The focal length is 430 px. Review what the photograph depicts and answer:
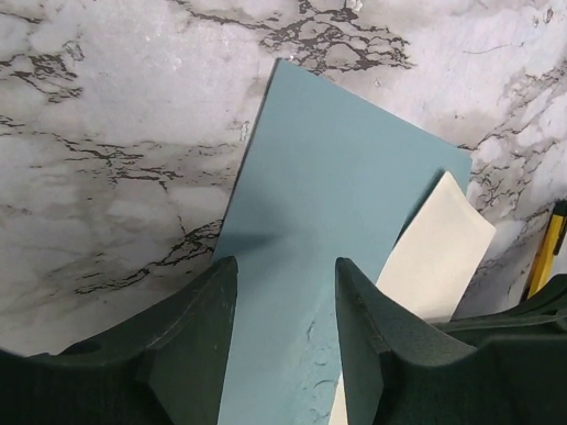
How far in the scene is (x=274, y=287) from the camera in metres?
0.17

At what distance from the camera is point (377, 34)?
157mm

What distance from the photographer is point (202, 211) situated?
14.2 cm

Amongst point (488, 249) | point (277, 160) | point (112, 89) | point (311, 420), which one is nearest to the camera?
point (112, 89)

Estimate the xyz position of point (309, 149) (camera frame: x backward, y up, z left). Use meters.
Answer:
(-0.158, 0.023, -0.010)

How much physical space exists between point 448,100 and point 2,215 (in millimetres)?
175

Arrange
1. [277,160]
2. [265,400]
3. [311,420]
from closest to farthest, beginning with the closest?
[277,160] < [265,400] < [311,420]

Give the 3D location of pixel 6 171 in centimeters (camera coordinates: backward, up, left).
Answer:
(-10.8, 1.0, 6.8)

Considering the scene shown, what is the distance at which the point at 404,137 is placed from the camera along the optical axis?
0.601 feet

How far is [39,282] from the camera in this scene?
12.1cm

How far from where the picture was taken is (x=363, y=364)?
0.278 feet

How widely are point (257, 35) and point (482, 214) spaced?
0.17 m

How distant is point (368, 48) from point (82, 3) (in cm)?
9.6

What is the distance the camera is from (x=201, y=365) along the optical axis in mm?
106

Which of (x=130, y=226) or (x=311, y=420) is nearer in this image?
(x=130, y=226)

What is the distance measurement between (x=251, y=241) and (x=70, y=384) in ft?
0.36

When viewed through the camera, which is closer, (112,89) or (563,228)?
(112,89)

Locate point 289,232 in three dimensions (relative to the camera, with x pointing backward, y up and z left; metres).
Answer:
(-0.165, -0.008, -0.002)

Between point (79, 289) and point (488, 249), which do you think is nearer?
point (79, 289)

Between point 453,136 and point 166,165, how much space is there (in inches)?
5.45

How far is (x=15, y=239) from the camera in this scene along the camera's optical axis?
0.376 feet

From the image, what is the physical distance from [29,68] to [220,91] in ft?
0.16

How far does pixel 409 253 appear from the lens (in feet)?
0.69
